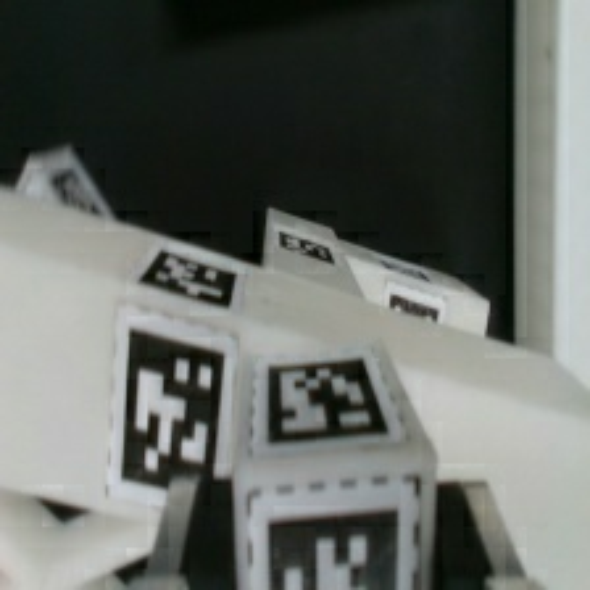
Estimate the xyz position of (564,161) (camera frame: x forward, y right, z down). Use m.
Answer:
(0.158, 0.101, -0.027)

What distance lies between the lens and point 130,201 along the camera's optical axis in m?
0.181

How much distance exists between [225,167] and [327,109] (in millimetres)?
47

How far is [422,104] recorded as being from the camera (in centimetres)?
18.2

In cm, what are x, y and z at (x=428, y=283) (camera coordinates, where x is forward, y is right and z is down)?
(15.8, 4.9, -0.2)

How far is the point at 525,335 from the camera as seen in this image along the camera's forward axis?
7.55 inches

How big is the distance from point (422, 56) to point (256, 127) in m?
0.073

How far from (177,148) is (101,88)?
0.110 feet

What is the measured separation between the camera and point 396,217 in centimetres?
18.8

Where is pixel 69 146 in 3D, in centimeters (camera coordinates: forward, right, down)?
(17.6, -9.7, -3.4)

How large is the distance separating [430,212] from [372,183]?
0.091ft

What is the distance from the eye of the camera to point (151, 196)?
7.13 inches

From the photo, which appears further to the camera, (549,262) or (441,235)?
(441,235)

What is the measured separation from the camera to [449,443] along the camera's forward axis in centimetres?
11.2

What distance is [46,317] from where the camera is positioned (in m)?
0.103

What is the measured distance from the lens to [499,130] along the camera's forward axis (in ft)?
0.609

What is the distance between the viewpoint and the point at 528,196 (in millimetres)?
180

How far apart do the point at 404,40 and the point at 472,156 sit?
43 mm
